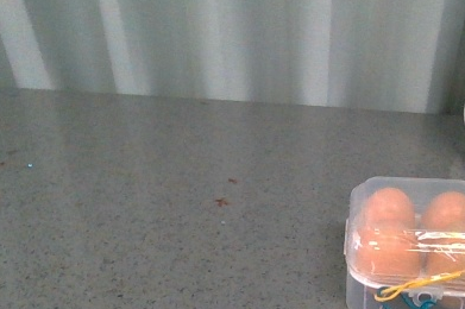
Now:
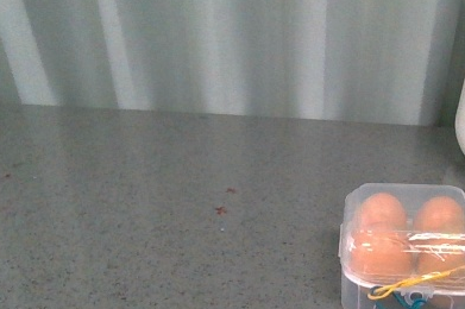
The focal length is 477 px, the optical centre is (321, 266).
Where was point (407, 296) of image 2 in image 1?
[415, 297]
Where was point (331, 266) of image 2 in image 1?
[335, 263]
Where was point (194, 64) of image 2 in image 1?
[195, 48]
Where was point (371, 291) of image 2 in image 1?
[378, 292]
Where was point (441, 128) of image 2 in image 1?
[449, 117]
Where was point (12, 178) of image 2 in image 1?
[7, 167]
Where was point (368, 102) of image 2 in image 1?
[373, 89]
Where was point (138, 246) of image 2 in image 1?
[136, 240]
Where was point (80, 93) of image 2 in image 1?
[77, 77]
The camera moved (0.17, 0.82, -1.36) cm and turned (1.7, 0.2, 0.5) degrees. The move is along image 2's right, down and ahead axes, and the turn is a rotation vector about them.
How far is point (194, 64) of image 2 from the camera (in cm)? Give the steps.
In image 1: (195, 48)
Lens distortion: small
With the camera's turn undone = (195, 48) rotated by (-1.7, -0.2, -0.5) degrees = (193, 66)
Shift in y = 66 - 64 = 2 px, too small to triangulate
Depth by eye ≈ 71.3 cm
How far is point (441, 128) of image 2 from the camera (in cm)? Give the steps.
In image 1: (449, 117)
Lens distortion: small
With the camera's turn undone = (449, 117) rotated by (-1.7, -0.2, -0.5) degrees = (445, 131)
Shift in x = 445 - 441 = 4 px, too small to triangulate
Depth by eye ≈ 74.8 cm
